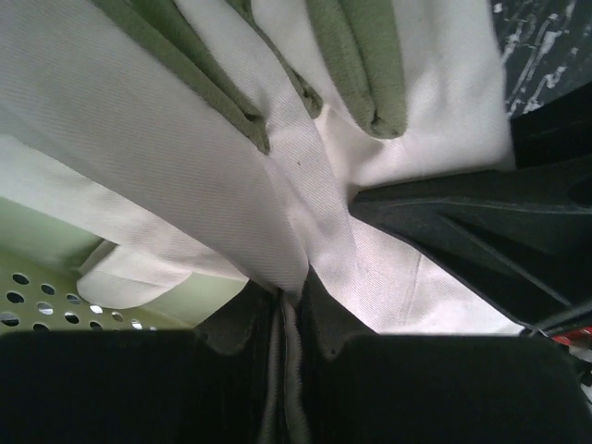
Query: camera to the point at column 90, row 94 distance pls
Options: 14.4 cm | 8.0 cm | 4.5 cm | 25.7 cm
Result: 8.0 cm
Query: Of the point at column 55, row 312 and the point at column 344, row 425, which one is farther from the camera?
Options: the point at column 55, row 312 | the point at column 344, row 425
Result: the point at column 55, row 312
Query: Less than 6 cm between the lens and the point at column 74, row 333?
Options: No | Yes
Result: Yes
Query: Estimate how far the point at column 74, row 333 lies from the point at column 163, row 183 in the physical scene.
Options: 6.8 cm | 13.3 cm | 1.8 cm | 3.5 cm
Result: 6.8 cm
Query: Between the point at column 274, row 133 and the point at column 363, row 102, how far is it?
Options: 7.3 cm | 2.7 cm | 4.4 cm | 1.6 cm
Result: 2.7 cm
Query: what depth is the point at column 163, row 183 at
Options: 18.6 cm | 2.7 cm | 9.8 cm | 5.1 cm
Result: 9.8 cm
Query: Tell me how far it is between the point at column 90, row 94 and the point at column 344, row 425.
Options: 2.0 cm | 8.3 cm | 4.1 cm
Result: 8.3 cm
